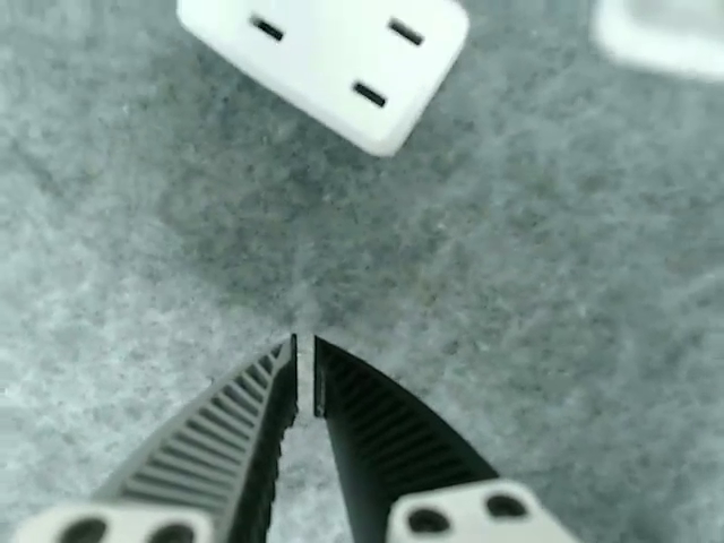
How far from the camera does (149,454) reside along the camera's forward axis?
0.083 meters

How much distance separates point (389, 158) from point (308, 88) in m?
0.029

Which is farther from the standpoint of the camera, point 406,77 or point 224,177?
point 224,177

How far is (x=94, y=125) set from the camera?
11.8 cm

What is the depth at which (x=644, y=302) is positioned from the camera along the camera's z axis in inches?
4.82

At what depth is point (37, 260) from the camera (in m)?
0.130

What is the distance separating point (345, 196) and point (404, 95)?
0.107 feet

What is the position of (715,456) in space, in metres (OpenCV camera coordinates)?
(0.094, 0.049, 0.134)

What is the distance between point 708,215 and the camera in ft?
0.378

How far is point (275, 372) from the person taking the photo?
106 mm

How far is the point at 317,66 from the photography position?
92 millimetres

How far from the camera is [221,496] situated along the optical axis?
7.6 centimetres

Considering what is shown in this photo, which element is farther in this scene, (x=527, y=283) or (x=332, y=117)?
(x=527, y=283)

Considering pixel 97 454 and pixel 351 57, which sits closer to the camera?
pixel 351 57

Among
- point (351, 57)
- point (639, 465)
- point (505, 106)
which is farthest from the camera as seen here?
point (639, 465)

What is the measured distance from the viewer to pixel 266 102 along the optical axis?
0.373ft

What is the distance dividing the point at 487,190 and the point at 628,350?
0.177ft

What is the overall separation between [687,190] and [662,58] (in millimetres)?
29

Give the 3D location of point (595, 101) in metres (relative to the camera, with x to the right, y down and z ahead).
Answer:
(0.050, -0.036, 0.109)

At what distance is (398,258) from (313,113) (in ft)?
0.137

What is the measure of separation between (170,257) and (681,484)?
0.484ft

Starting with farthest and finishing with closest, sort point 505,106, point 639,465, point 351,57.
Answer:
point 639,465 → point 505,106 → point 351,57

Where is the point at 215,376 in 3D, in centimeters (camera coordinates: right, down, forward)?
(-3.9, 2.8, 13.7)
